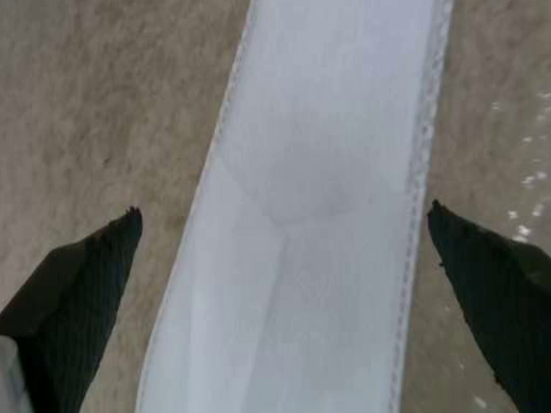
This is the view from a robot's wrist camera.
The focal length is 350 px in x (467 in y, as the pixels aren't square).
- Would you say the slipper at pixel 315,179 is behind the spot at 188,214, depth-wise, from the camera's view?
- Nope
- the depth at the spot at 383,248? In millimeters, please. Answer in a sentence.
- Seen from the camera, the spot at 383,248 lies at a depth of 135mm.
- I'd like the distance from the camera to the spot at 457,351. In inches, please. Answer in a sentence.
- Relative to the camera, the spot at 457,351 sits at a depth of 4.9in.
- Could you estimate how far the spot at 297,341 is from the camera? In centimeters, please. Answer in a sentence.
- The spot at 297,341 is at a depth of 13.9cm.
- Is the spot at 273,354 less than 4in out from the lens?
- Nope
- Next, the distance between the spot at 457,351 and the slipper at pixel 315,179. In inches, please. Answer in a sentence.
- The spot at 457,351 and the slipper at pixel 315,179 are 2.7in apart.
